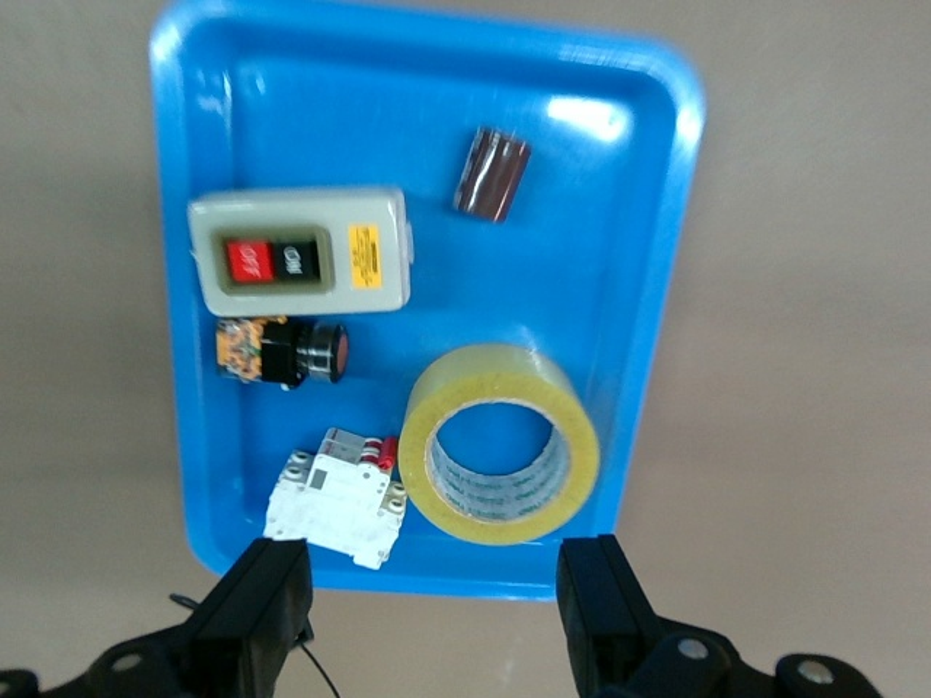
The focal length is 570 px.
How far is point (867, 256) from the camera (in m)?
0.32
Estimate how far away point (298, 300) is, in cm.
27.2
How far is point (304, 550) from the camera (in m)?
0.13
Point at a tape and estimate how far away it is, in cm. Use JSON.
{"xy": [499, 444], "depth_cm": 36.0}
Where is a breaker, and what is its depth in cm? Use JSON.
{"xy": [339, 500], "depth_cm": 33.1}
